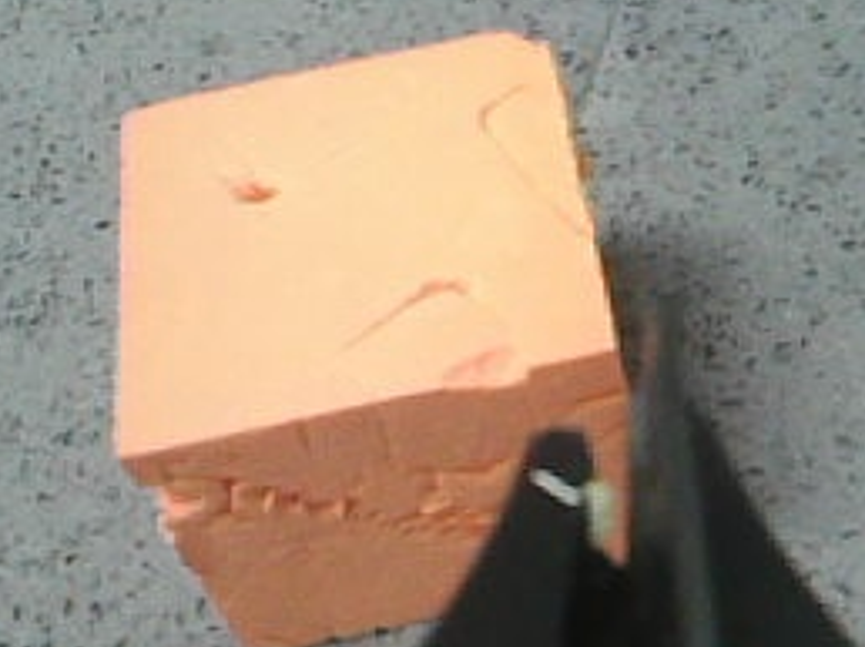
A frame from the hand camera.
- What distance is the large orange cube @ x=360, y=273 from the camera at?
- About 21.6 centimetres
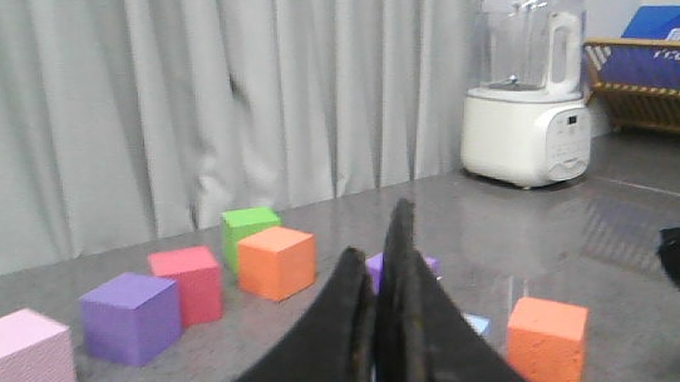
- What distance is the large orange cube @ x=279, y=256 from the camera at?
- About 67.0 centimetres
